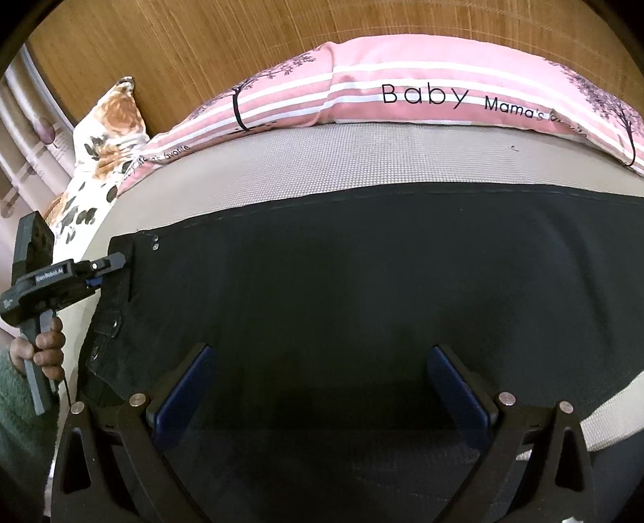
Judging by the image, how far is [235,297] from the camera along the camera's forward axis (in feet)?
0.58

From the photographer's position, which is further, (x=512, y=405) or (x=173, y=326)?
(x=173, y=326)

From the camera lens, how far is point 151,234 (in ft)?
0.83

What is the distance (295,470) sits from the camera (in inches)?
4.02

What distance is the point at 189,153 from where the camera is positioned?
0.36m

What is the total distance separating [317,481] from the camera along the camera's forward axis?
0.314 feet

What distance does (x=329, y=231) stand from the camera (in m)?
0.19

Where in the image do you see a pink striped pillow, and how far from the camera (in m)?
[405,82], 0.202 m

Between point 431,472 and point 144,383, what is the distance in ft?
0.66

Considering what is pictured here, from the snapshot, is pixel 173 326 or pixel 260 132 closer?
pixel 173 326

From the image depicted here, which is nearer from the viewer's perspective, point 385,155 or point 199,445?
point 199,445

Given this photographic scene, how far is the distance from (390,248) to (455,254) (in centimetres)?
4.5

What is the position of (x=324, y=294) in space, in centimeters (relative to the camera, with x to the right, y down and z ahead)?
(0.2, 2.1, 16.0)

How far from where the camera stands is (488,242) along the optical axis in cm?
14.7

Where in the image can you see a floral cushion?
(103, 143)

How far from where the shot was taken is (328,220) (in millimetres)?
193

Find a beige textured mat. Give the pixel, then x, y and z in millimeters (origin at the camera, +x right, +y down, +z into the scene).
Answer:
[324,159], at (2, -103, 242)

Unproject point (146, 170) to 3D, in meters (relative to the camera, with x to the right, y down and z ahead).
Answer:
(-0.350, -0.188, 0.393)

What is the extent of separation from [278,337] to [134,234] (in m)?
0.26

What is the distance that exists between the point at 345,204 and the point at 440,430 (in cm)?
17.1
